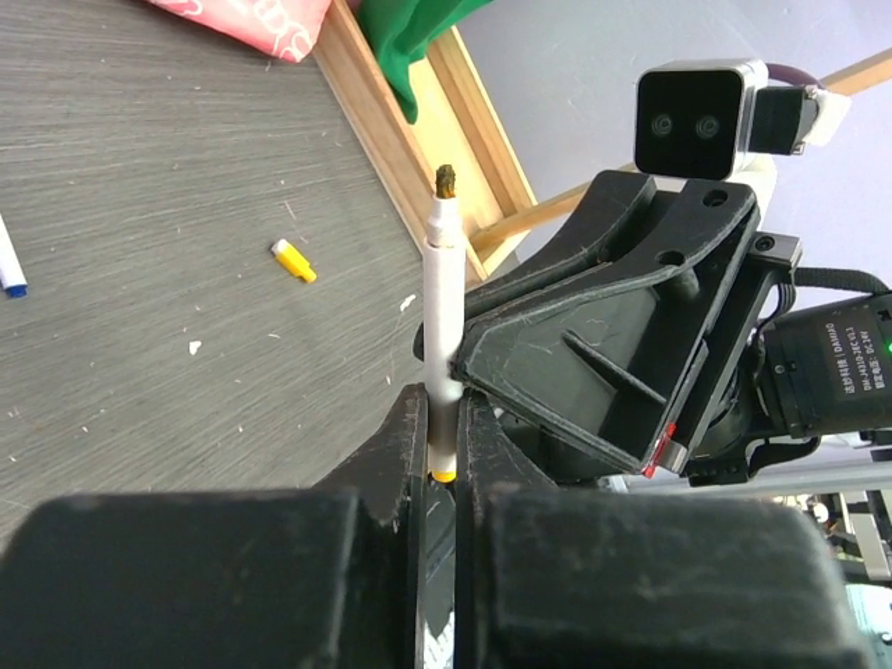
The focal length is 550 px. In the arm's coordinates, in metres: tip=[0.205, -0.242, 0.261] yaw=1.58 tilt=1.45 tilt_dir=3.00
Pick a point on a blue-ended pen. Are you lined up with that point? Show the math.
Blue-ended pen: at (14, 282)
Where the gripper would land if it went straight down: (437, 399)
Error right in the image ~ -0.066 m
Error up in the image ~ 0.101 m
Image right, in the arm's axes = (cos(yaw), sin(yaw)) = (cos(1.58), sin(1.58)) = (-0.009, 1.000)
Image up, in the arm's axes = (-sin(yaw), cos(yaw)) = (-1.000, -0.009)
Move = error right * image right + error up * image up = -0.066 * (-0.009, 1.000) + 0.101 * (-1.000, -0.009) = (-0.100, -0.067) m
New position = tip + move = (0.205, -0.242) + (-0.100, -0.067) = (0.105, -0.309) m
Distance to move = sqrt((-0.100)**2 + (-0.067)**2) = 0.120 m
Lined up (within 0.02 m)? 0.120 >= 0.02, so no
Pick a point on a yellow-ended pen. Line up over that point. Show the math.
Yellow-ended pen: at (283, 250)
Where the gripper would land if it went straight down: (437, 399)
Error right in the image ~ 0.079 m, after correcting for the viewing angle (in raw pixels, the point is left of the landing spot)
Error up in the image ~ 0.205 m
Image right, in the arm's axes = (cos(yaw), sin(yaw)) = (cos(1.58), sin(1.58)) = (-0.009, 1.000)
Image up, in the arm's axes = (-sin(yaw), cos(yaw)) = (-1.000, -0.009)
Move = error right * image right + error up * image up = 0.079 * (-0.009, 1.000) + 0.205 * (-1.000, -0.009) = (-0.206, 0.077) m
New position = tip + move = (0.205, -0.242) + (-0.206, 0.077) = (-0.001, -0.165) m
Distance to move = sqrt((-0.206)**2 + 0.077**2) = 0.220 m
Lined up to begin with (within 0.02 m)? 0.220 >= 0.02, so no
